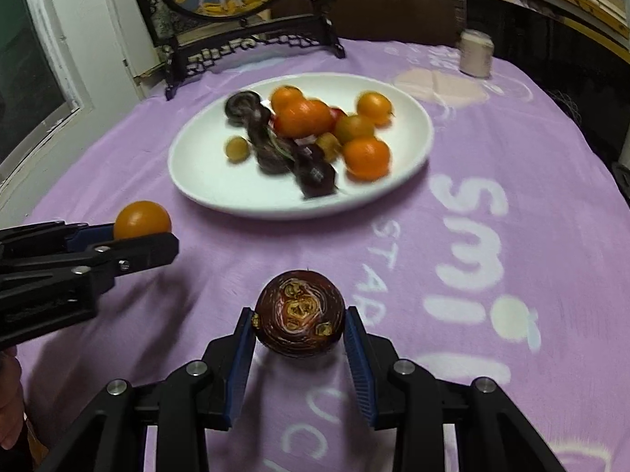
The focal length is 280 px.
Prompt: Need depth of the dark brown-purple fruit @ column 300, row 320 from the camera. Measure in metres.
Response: The distance from the camera to the dark brown-purple fruit @ column 300, row 320 is 0.110 metres.

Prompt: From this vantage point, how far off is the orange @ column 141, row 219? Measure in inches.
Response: In camera coordinates, the orange @ column 141, row 219 has a depth of 5.5 inches.

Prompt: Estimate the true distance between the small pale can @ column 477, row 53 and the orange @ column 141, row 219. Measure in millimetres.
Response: The small pale can @ column 477, row 53 and the orange @ column 141, row 219 sit about 560 millimetres from each other.

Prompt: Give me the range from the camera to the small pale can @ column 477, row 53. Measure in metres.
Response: The distance between the lens and the small pale can @ column 477, row 53 is 0.337 metres.

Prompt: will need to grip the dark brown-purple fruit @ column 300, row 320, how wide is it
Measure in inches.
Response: Measured across, the dark brown-purple fruit @ column 300, row 320 comes to 1.5 inches.

